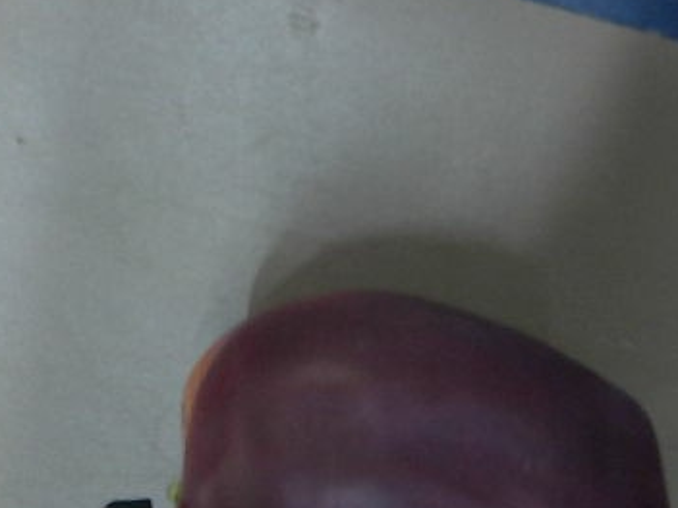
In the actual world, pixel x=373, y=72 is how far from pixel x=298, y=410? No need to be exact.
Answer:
about 6 centimeters
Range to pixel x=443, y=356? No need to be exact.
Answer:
about 16 centimeters
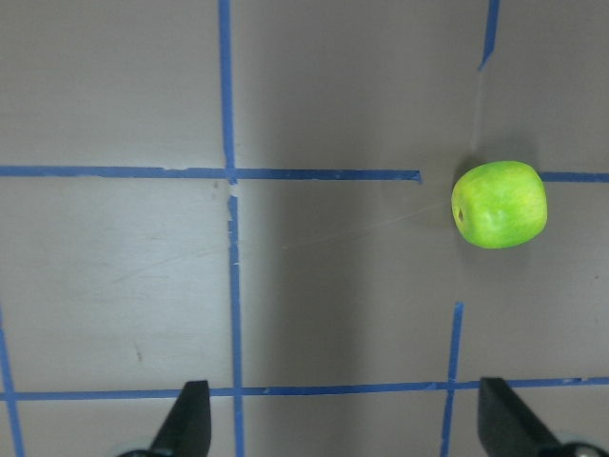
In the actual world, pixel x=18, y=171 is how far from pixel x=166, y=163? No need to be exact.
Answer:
about 15 centimeters
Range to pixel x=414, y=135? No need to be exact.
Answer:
about 45 centimeters
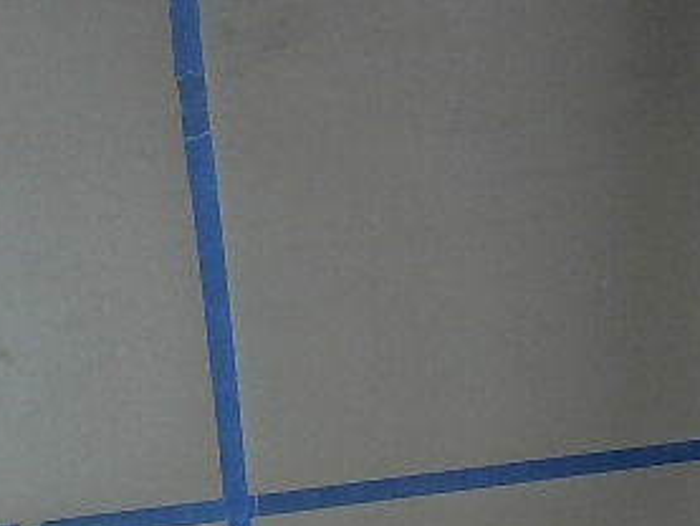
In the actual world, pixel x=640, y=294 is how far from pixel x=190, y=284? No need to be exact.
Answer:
about 18 centimeters
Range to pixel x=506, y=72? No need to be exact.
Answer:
about 44 centimeters
